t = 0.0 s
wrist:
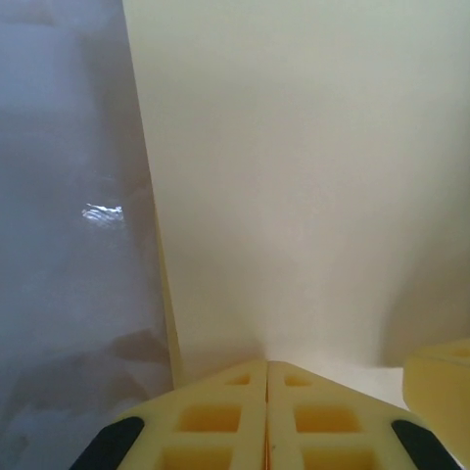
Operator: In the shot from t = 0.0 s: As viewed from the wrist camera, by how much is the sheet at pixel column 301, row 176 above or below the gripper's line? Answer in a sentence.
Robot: Jog 4.4 cm up.
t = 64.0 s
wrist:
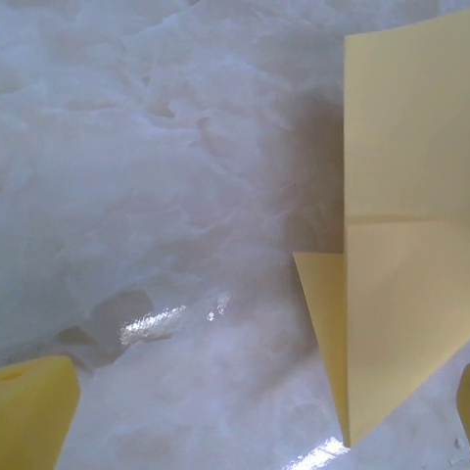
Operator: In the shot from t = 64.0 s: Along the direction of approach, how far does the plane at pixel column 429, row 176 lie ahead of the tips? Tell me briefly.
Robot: Looks like 6.8 cm.
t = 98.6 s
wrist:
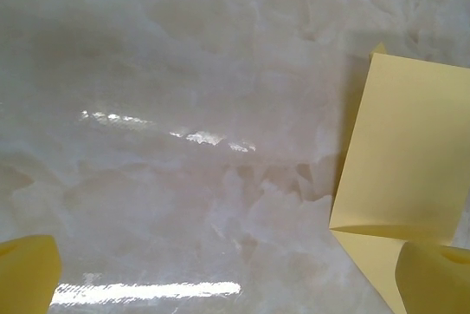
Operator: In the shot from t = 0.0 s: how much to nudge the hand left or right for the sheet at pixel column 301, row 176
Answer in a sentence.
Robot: I'd say 0.8 cm right.
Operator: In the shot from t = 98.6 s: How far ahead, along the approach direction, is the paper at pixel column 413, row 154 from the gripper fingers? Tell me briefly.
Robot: 9.0 cm forward.
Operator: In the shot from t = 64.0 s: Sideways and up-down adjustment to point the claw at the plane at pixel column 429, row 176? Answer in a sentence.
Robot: 5.9 cm right and 3.0 cm up should do it.
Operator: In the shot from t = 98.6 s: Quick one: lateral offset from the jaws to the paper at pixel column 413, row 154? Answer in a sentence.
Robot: That's 10.0 cm right.
